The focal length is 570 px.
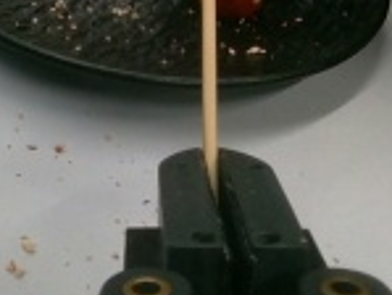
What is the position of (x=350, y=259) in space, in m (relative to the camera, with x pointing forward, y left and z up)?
(0.177, -0.047, -0.034)

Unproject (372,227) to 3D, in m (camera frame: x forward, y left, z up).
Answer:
(0.188, -0.056, -0.026)

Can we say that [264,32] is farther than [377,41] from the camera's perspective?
No

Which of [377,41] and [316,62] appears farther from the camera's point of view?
[377,41]

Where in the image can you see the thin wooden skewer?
(208, 11)

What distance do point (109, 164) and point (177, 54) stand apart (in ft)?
0.16

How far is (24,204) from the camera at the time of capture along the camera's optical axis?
0.546 feet

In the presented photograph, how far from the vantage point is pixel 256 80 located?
19.3 cm

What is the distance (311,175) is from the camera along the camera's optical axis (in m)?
0.20

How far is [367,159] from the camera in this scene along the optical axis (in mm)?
210

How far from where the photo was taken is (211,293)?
79 mm

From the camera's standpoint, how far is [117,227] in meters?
0.17

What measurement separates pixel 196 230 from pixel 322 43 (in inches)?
6.07

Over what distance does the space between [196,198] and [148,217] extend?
3.32 inches

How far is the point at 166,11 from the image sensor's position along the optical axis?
0.23 meters

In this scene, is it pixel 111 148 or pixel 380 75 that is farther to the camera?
pixel 380 75

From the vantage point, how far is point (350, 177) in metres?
0.20

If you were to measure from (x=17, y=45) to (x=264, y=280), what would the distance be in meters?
0.13
